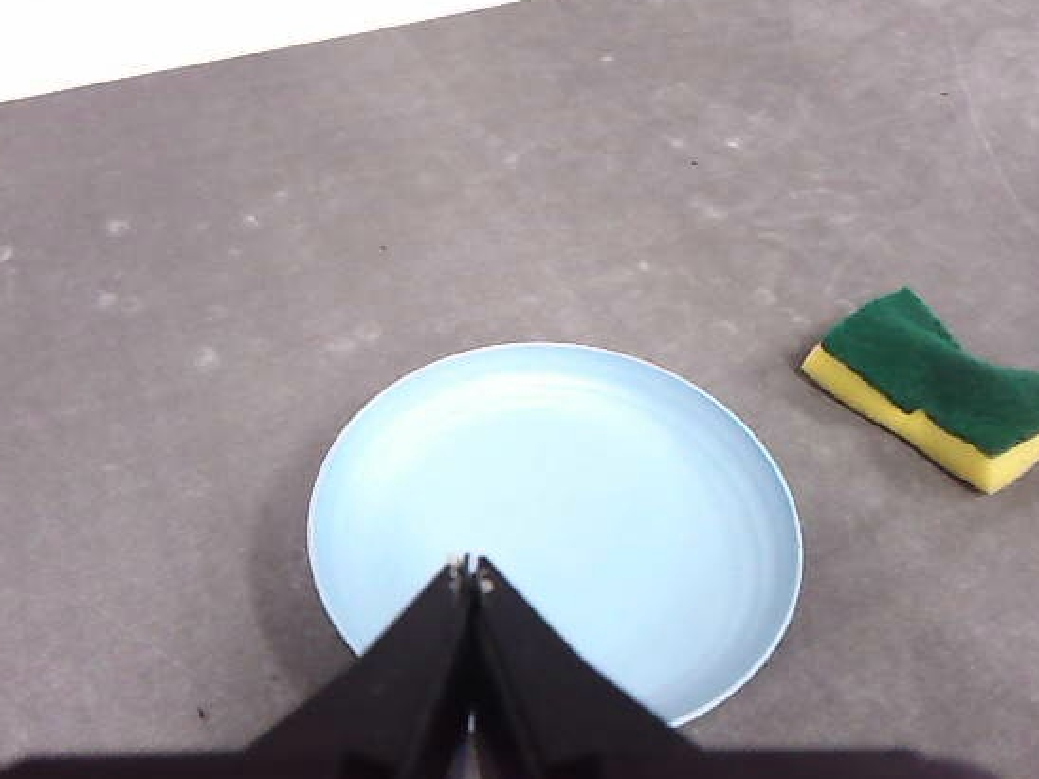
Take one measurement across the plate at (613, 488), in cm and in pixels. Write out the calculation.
Real size ≈ 20.1 cm
Opposite edges: (323, 464), (801, 574)
Size in the image = √((801 − 323)² + (574 − 464)²) = 490 px
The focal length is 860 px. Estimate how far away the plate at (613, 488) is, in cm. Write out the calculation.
Depth = focal length × real size / size in the image = 860 × 20.1 / 490 = 35.3 cm
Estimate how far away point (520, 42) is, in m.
0.721
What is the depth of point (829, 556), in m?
0.372
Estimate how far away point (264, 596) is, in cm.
35.7
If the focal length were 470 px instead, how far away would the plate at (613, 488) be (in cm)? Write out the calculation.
Depth = focal length × real size / size in the image = 470 × 20.1 / 490 = 19.3 cm
